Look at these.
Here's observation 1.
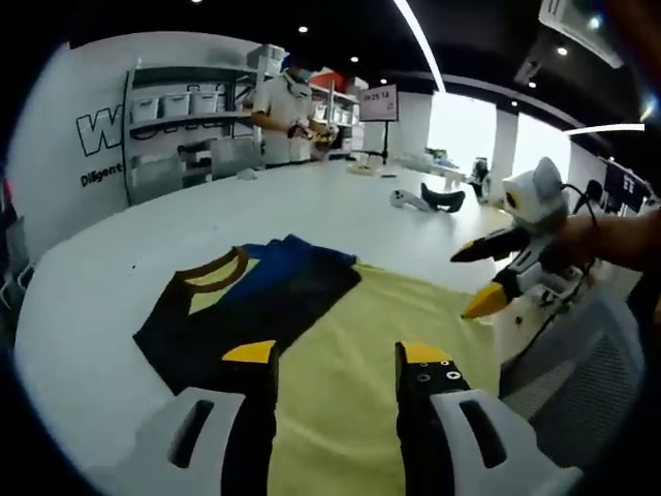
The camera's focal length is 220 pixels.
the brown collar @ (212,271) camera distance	31.1 centimeters
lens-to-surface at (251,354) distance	8.9 centimeters
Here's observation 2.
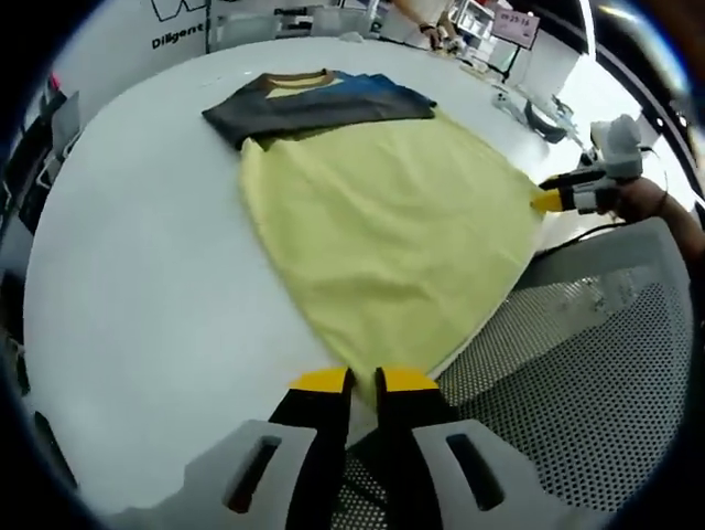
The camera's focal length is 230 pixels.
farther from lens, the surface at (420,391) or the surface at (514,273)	the surface at (514,273)
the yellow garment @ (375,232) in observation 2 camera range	16.8 centimeters
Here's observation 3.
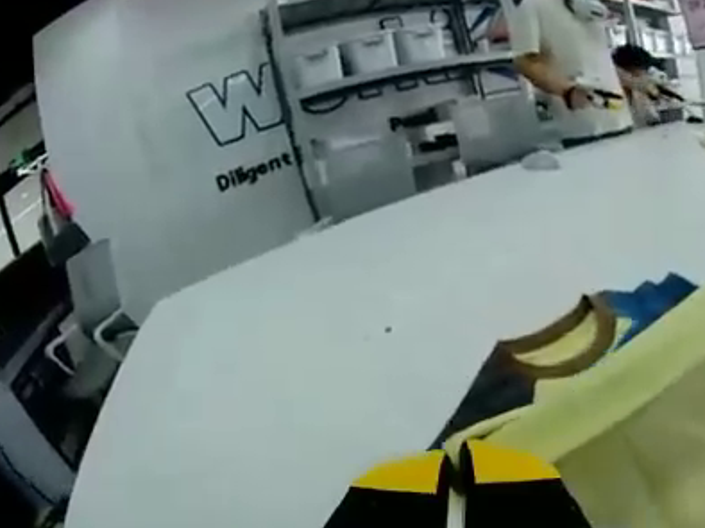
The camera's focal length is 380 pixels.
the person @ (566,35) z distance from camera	110.1 centimeters
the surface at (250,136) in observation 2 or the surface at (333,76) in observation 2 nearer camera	the surface at (250,136) in observation 2
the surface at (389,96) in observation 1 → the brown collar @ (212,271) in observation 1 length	198.5 centimeters
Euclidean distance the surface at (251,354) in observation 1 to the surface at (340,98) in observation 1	451.6 centimeters
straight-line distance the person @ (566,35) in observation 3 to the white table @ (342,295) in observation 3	133.8 centimeters
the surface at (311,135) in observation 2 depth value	21.7 centimeters
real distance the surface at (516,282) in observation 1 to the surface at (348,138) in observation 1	482.2 centimeters
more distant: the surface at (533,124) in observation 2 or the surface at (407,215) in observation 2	the surface at (533,124) in observation 2
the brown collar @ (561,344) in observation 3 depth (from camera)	30.6 centimeters
